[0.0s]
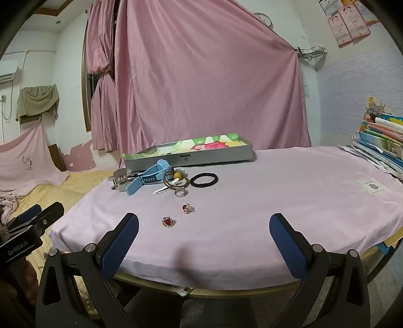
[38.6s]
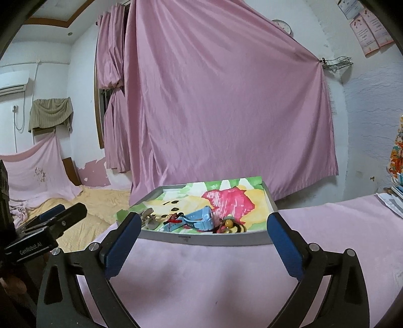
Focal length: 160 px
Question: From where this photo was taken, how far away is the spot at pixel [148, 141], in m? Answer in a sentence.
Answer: In camera coordinates, the spot at pixel [148, 141] has a depth of 1.080 meters.

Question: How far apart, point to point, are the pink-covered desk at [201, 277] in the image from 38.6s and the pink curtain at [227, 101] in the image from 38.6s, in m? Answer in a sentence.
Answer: The estimated distance from the pink curtain at [227, 101] in the image from 38.6s to the pink-covered desk at [201, 277] in the image from 38.6s is 1.005 meters.

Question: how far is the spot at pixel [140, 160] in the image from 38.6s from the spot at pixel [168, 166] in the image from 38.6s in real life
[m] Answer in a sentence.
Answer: The spot at pixel [168, 166] in the image from 38.6s and the spot at pixel [140, 160] in the image from 38.6s are 0.246 meters apart.

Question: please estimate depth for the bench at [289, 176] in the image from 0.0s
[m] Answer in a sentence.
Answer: From where the picture was taken, the bench at [289, 176] in the image from 0.0s is about 0.265 meters away.

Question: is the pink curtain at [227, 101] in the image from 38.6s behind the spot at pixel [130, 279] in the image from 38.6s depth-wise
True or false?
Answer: True.

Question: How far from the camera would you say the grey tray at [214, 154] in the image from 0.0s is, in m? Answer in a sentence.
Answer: Measured from the camera, the grey tray at [214, 154] in the image from 0.0s is 0.354 meters away.

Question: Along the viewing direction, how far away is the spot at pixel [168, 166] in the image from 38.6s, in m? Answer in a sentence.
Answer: The depth of the spot at pixel [168, 166] in the image from 38.6s is 1.053 meters.

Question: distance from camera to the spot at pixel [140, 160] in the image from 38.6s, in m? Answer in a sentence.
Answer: The distance from the camera to the spot at pixel [140, 160] in the image from 38.6s comes out to 1.105 meters.

